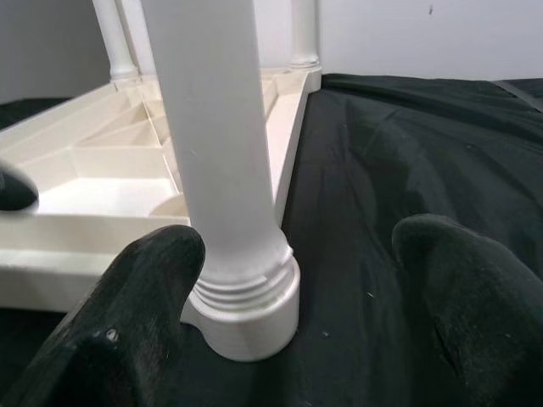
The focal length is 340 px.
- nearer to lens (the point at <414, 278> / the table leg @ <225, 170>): point at <414, 278>
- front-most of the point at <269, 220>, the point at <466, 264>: point at <466, 264>
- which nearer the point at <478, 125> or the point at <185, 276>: point at <185, 276>
